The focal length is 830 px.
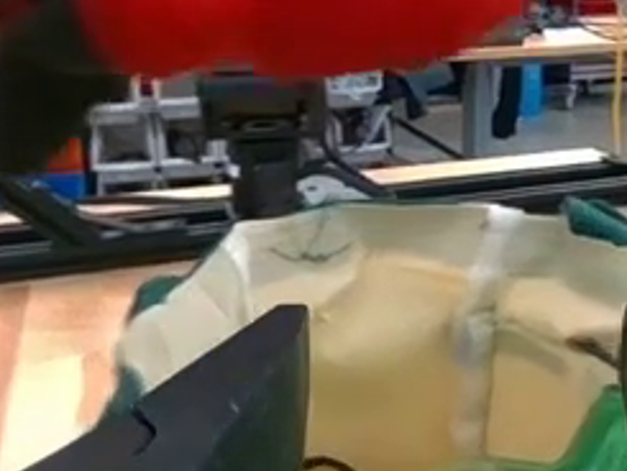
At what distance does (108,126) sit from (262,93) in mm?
1733

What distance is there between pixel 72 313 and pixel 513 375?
1.153 feet

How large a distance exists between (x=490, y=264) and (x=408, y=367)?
0.042 meters

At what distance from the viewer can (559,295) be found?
248 mm

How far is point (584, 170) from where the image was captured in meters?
0.721

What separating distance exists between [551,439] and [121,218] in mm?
464

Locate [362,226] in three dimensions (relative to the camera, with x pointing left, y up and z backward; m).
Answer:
(-0.015, 0.003, -0.253)

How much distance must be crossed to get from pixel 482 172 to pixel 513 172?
0.030 metres

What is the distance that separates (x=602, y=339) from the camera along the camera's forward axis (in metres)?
0.240

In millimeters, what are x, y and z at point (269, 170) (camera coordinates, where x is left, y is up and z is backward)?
(31, 49, -619)

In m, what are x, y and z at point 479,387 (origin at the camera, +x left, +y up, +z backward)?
(-0.054, -0.049, -0.267)

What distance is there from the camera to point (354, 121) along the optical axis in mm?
2349

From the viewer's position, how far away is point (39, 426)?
0.419 metres

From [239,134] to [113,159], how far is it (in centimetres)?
171.9

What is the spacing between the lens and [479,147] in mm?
2790

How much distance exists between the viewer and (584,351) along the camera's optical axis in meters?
0.244

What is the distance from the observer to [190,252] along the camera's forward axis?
612 millimetres

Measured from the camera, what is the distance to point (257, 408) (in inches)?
3.17
